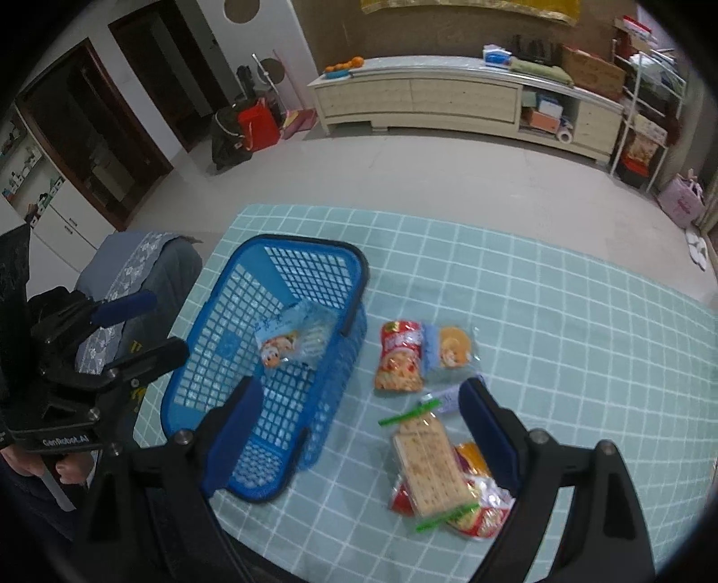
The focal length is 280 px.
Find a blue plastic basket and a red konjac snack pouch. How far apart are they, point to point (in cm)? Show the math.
Blue plastic basket: pixel (273, 272), depth ≈ 35.1 cm
Red konjac snack pouch: pixel (402, 337), depth ≈ 33.6 cm
Gap across the image ≈ 18.7 cm
Depth gap = 35.1 − 33.6 = 1.5 cm
Total distance = √(gap across the image² + depth gap²) = √(18.7² + 1.5²) = 18.8 cm
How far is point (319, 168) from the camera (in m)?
1.31
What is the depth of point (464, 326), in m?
0.34
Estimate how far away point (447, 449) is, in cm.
24.1
